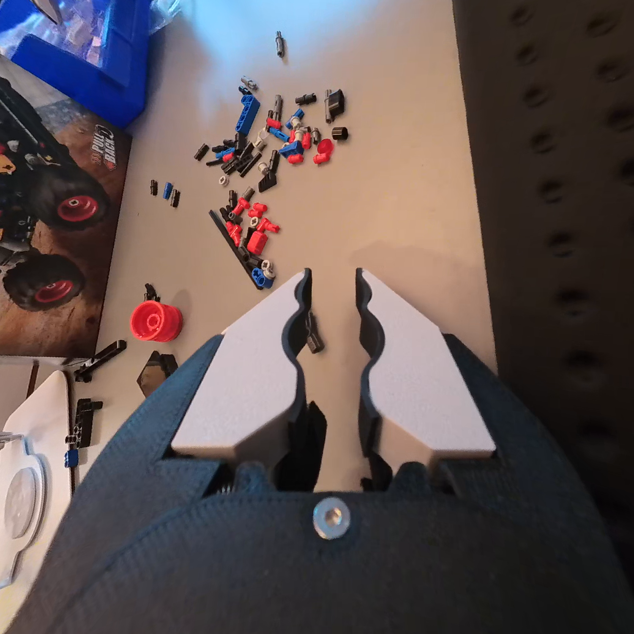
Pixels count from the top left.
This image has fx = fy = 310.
The distance between the lens and the spot at pixel (492, 125) is thirteen centimetres.
The z-distance from the camera to the spot at pixel (589, 199) is eleven centimetres.
The estimated depth of the spot at pixel (73, 210) from the camera is thirty-two centimetres.
